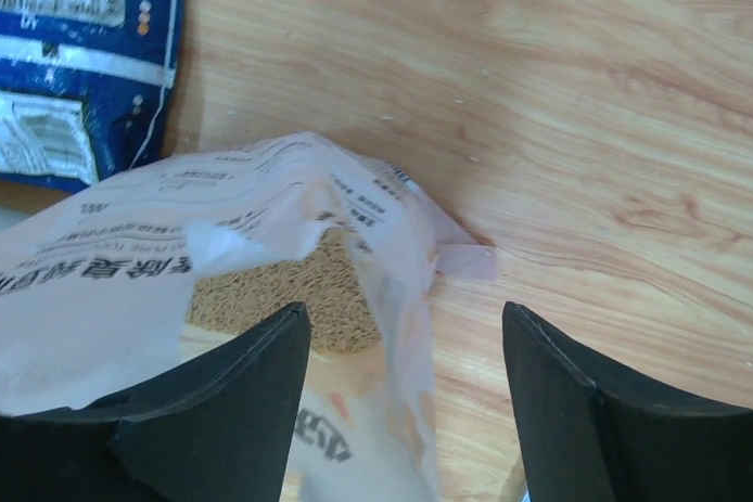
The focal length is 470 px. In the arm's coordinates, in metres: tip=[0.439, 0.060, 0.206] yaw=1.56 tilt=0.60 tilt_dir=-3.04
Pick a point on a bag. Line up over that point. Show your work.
Bag: pixel (63, 64)
Spot straight below the gripper: (418, 213)
Error right in the picture ~ -0.208 m
Error up in the picture ~ 0.094 m
Picture right, in the arm's axes = (cos(yaw), sin(yaw)) = (cos(1.56), sin(1.56)) = (0.011, 1.000)
Picture up, in the arm's axes = (-sin(yaw), cos(yaw)) = (-1.000, 0.011)
Move = error right * picture right + error up * picture up = -0.208 * (0.011, 1.000) + 0.094 * (-1.000, 0.011) = (-0.096, -0.207) m
Goal = tip + move = (0.439, 0.060) + (-0.096, -0.207) = (0.343, -0.147) m
Distance to move = sqrt((-0.096)**2 + (-0.207)**2) = 0.228 m
Lined up to begin with (within 0.02 m)? 0.228 >= 0.02, so no
